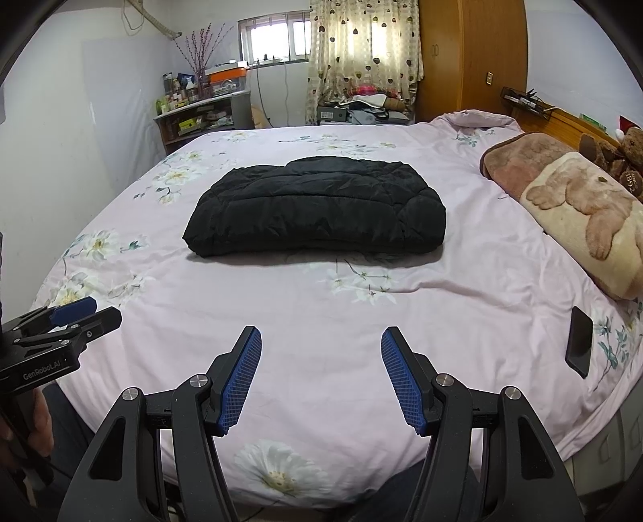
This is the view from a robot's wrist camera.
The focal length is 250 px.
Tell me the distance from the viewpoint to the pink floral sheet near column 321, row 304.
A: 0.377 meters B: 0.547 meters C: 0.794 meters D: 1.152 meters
A
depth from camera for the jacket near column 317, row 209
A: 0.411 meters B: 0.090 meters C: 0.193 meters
A
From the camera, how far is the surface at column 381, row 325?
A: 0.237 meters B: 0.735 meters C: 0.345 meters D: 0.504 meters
C
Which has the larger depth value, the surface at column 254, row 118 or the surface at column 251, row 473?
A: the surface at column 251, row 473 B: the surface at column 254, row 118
B
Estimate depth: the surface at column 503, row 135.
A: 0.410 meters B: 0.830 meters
B
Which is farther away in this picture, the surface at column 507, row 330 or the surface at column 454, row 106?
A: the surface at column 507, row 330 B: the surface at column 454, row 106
B
